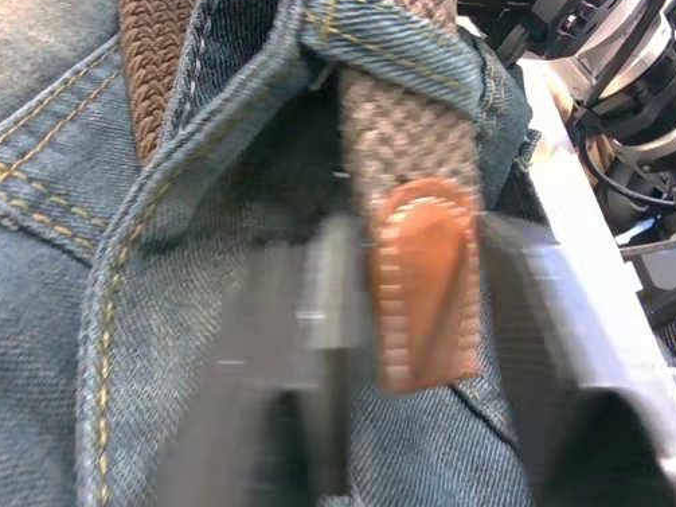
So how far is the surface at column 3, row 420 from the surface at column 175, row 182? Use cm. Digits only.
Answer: 4.5
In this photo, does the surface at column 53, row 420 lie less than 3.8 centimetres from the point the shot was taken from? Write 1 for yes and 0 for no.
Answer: 0
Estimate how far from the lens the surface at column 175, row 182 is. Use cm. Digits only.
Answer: 9.7
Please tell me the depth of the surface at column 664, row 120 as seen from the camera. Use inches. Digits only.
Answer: 11.2
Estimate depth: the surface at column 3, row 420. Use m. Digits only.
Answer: 0.082
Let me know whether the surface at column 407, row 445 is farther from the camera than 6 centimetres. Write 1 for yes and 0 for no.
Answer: 1
